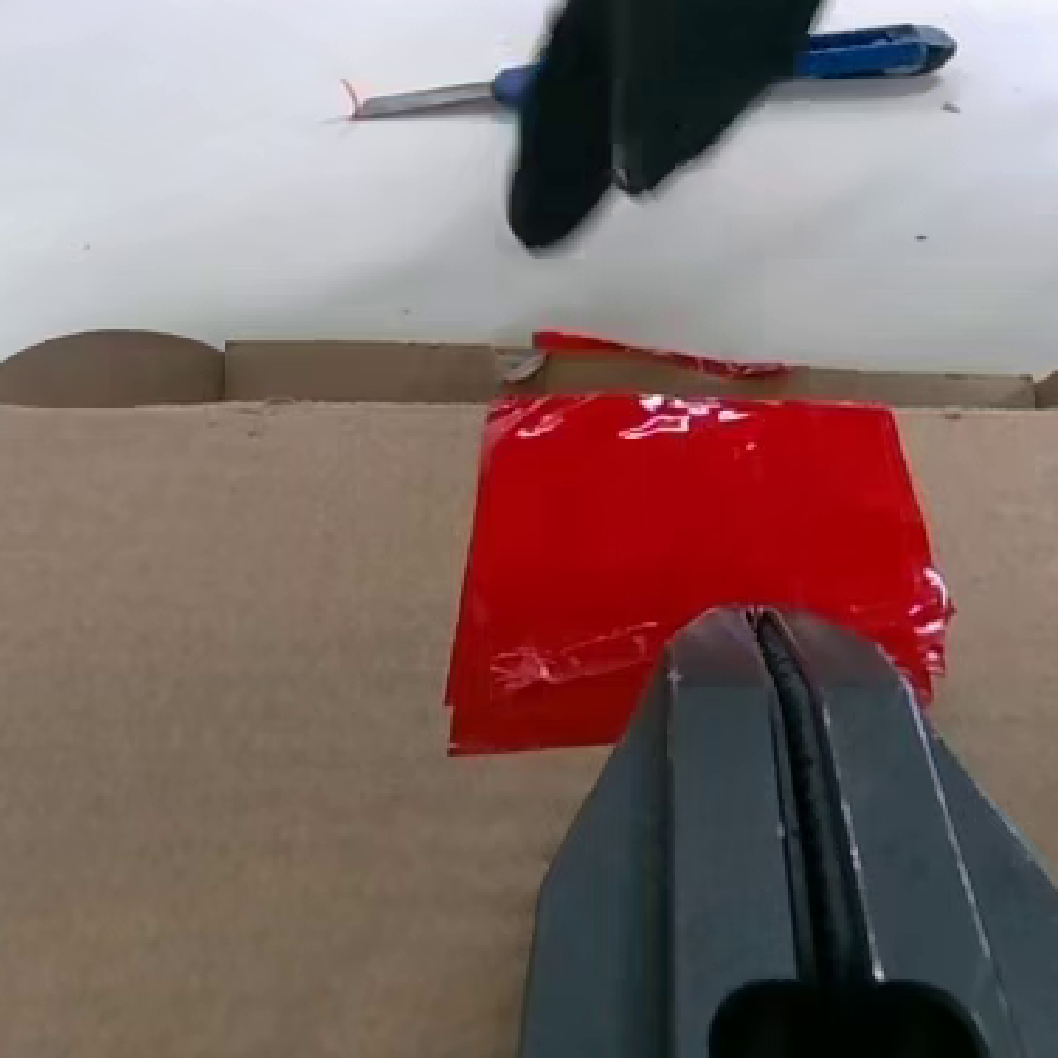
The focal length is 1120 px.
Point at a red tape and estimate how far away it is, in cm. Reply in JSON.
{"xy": [693, 552], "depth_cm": 11.3}
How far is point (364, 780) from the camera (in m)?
0.098
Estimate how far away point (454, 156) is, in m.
0.292
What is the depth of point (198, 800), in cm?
9.7
